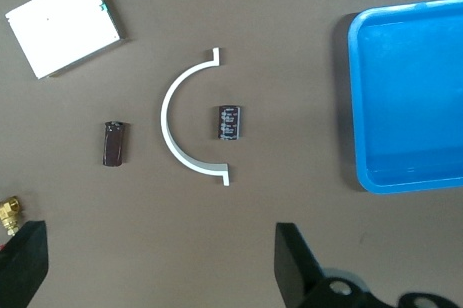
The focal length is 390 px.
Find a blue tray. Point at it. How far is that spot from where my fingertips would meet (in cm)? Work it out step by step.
Where the fingertips would meet: at (160, 243), depth ≈ 16.4 cm
Blue tray: at (425, 58), depth ≈ 55.2 cm
Forward = object depth − fingertip depth = 55.2 − 16.4 = 38.8 cm
Right of the fingertips ≈ 35.5 cm
Down from the fingertips ≈ -11.8 cm
Straight-line distance = √(forward² + right² + down²) = √(38.8² + 35.5² + (-11.8)²) = 53.9 cm
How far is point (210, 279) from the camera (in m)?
0.608
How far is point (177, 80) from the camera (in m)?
0.546
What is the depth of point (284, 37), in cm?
55.7
